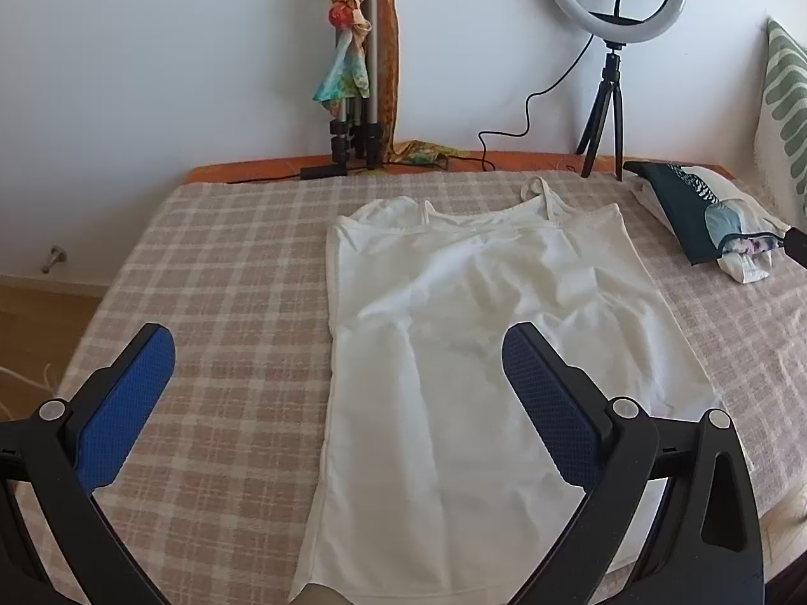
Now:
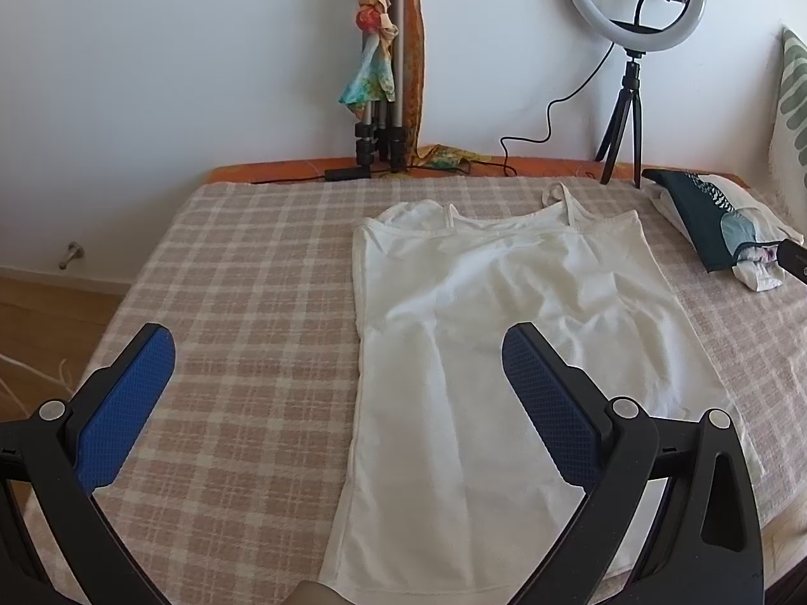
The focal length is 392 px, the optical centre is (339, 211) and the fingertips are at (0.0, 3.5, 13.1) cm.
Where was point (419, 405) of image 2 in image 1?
[392, 405]
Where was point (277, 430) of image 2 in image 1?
[250, 432]
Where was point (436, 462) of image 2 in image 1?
[409, 463]
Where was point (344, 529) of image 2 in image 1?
[317, 531]
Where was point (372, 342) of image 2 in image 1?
[345, 342]
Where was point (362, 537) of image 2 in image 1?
[334, 539]
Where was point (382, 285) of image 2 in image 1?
[355, 284]
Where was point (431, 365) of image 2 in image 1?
[404, 365]
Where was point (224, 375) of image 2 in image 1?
[198, 378]
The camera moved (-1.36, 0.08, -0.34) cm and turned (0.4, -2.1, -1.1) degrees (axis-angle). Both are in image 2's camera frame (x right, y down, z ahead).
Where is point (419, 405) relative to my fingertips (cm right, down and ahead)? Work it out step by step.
In image 1: (392, 405)
Lens distortion: too large to triangulate
Estimated depth ≈ 26.5 cm
Right of the camera ≈ 6.0 cm
Down from the camera ≈ 14.7 cm
Offset = (right, down, depth) - fingertips = (6.0, 14.7, 26.5) - (0.0, 3.5, 13.1) = (6.0, 11.2, 13.4) cm
Between the fingers? no
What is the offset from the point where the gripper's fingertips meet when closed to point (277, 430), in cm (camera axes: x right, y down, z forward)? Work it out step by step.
In image 1: (250, 432)
Lens distortion: too large to triangulate
Estimated depth ≈ 25.8 cm
Right of the camera ≈ -4.6 cm
Down from the camera ≈ 16.4 cm
Offset = (right, down, depth) - fingertips = (-4.6, 16.4, 25.8) - (0.0, 3.5, 13.1) = (-4.6, 12.9, 12.7) cm
Between the fingers? no
